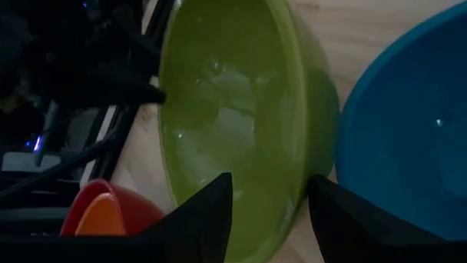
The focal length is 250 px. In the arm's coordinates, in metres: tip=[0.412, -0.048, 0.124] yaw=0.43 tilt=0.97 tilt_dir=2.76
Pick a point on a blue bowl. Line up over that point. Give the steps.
Blue bowl: at (413, 156)
Spot straight below the gripper: (376, 192)
Offset right in the picture ≈ 0.031 m
Offset up in the picture ≈ 0.024 m
Picture right, in the arm's axes = (cos(yaw), sin(yaw)) = (cos(0.43), sin(0.43)) = (0.909, 0.417)
Picture up, in the arm's axes = (-sin(yaw), cos(yaw)) = (-0.417, 0.909)
Move = offset right × picture right + offset up × picture up = 0.031 × (0.909, 0.417) + 0.024 × (-0.417, 0.909) = (0.018, 0.035) m
New position = tip + move = (0.412, -0.048) + (0.018, 0.035) = (0.430, -0.013) m
Length of the move = √(0.018² + 0.035²) = 0.039 m
Lined up before moving (within 0.02 m)? 0.039 ≥ 0.02, so no
